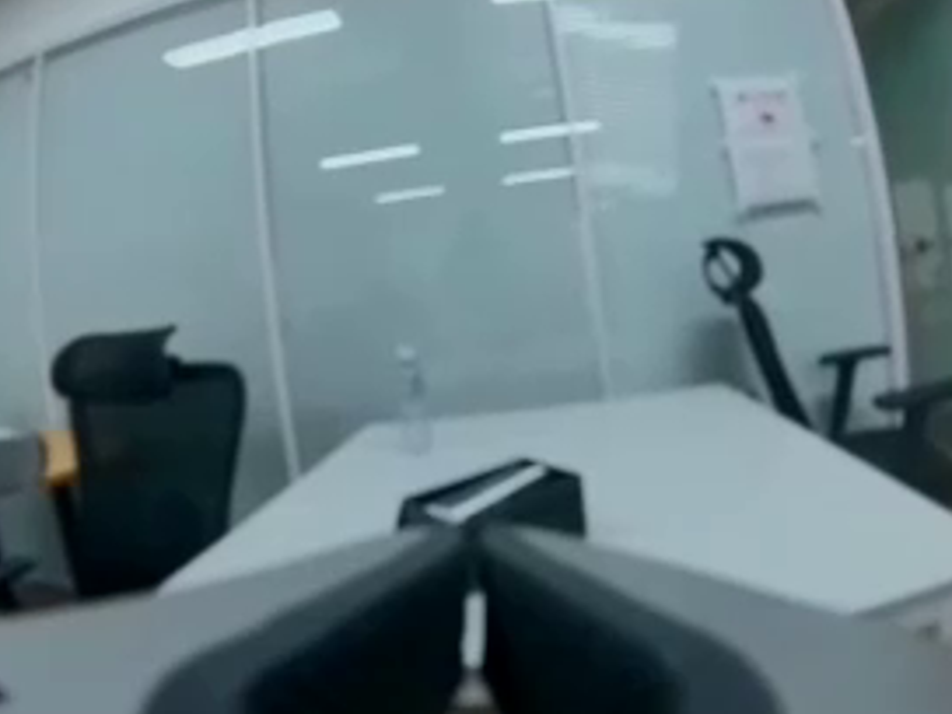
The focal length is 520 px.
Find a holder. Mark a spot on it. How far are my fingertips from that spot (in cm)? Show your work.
Where the fingertips would meet: pixel (439, 531), depth: about 10.7 cm
Holder: pixel (495, 495), depth: about 62.2 cm
Ahead = object depth - fingertip depth = 62.2 - 10.7 = 51.5 cm
Right of the fingertips: about 3.6 cm
Down from the fingertips: about 20.8 cm
Total distance = sqrt(ahead^2 + right^2 + down^2) = sqrt(51.5^2 + 3.6^2 + 20.8^2) = 55.7 cm
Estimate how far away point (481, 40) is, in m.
1.731
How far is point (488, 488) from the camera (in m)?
0.651
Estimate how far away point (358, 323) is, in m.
1.742
